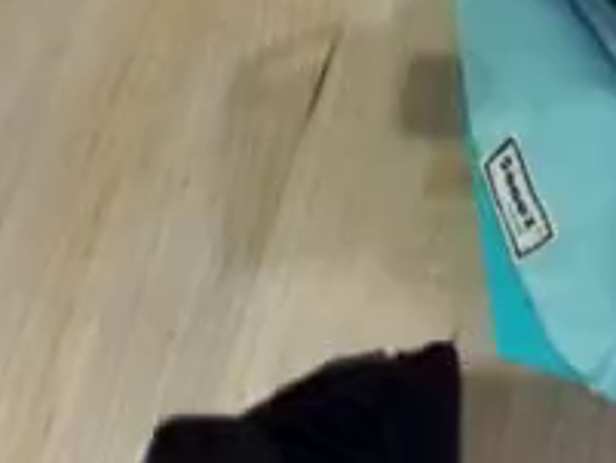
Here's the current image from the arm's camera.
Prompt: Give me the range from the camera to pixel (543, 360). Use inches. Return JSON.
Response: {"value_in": 12.7}

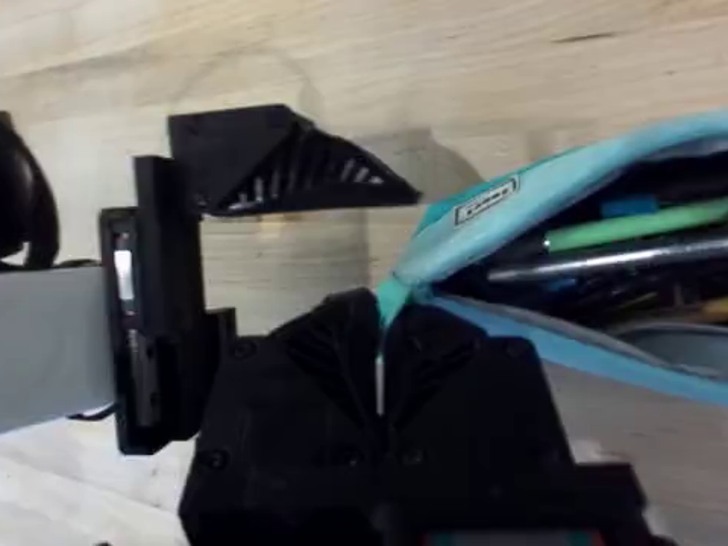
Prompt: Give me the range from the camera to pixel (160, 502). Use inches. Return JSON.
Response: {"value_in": 17.7}

